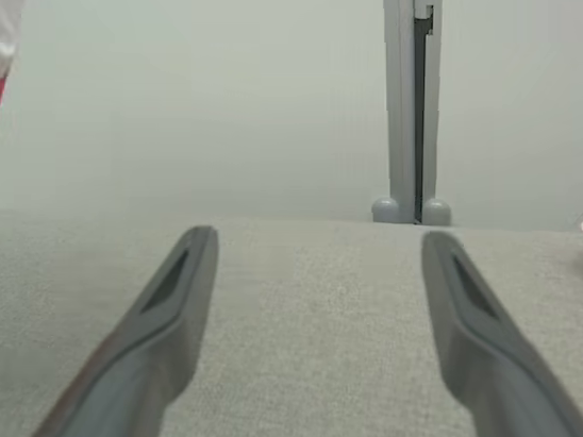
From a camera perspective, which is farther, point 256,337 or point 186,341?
point 256,337

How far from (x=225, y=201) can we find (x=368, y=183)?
23.6 cm

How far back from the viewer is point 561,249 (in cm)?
39.6

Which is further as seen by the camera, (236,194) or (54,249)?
(236,194)

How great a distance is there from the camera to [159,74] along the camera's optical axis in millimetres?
754

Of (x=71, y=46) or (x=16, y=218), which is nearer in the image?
(x=16, y=218)

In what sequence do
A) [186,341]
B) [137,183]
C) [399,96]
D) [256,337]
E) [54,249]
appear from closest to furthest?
1. [186,341]
2. [256,337]
3. [54,249]
4. [399,96]
5. [137,183]

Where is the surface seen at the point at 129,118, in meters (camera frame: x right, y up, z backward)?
(-0.248, 0.155, -0.809)

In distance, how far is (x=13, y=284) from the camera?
42.8 cm

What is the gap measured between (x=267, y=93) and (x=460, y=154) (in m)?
0.274

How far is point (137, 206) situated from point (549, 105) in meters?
0.647

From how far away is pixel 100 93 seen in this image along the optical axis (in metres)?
0.802

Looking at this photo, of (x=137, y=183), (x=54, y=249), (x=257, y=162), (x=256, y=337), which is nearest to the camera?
(x=256, y=337)

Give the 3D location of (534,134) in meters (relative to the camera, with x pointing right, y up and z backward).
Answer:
(0.306, 0.107, -0.634)

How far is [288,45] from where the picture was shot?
67.2cm

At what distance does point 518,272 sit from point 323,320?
149 millimetres

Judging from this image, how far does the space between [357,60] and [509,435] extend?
0.635m

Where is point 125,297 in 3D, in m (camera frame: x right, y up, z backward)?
(-0.122, -0.057, -0.389)

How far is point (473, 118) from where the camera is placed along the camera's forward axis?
64.8 centimetres

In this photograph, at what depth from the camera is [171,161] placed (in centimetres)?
82.3

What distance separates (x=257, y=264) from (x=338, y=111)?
0.349m

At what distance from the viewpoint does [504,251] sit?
1.311 feet

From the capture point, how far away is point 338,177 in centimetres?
74.5
